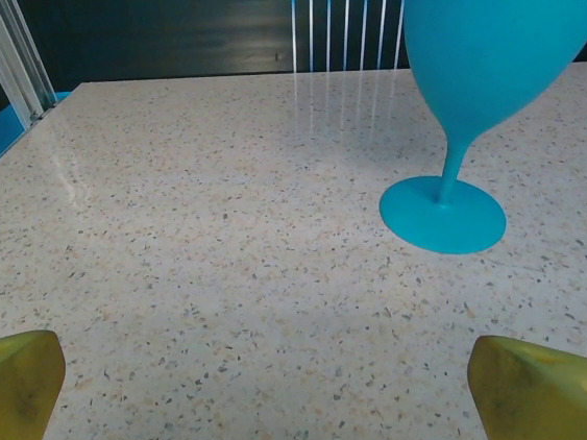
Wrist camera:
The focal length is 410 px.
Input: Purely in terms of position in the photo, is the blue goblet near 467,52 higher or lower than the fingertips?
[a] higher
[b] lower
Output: [a] higher
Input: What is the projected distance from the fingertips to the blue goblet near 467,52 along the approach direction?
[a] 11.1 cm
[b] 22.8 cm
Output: [a] 11.1 cm
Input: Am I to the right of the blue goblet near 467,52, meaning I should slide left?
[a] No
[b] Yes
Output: [a] No
